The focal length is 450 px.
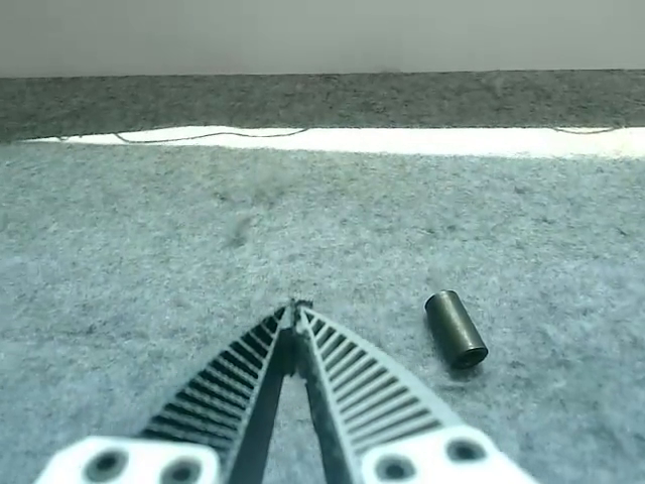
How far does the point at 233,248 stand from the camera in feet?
0.913

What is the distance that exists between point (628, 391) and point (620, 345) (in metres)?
0.025

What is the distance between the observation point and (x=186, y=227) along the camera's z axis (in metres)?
0.293

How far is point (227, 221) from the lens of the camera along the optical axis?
0.295 m

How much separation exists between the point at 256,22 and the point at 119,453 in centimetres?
41.3

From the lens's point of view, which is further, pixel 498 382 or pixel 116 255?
pixel 116 255

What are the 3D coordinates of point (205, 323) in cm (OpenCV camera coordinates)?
(-6.2, 4.3, 24.1)

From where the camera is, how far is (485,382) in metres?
0.211

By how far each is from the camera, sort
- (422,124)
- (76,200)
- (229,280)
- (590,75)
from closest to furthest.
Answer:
(229,280)
(76,200)
(422,124)
(590,75)

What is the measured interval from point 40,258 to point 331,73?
0.977 ft

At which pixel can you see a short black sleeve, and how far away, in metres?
(456, 329), 0.215 metres

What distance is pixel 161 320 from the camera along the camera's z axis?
0.243 meters

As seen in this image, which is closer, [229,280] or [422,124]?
[229,280]

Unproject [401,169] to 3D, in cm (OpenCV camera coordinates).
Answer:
(5.7, -5.2, 32.7)

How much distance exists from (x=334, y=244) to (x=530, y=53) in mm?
289

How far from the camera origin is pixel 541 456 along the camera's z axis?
0.188 m

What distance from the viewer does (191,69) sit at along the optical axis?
450 mm

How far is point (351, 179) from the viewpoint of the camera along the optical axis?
32.1cm
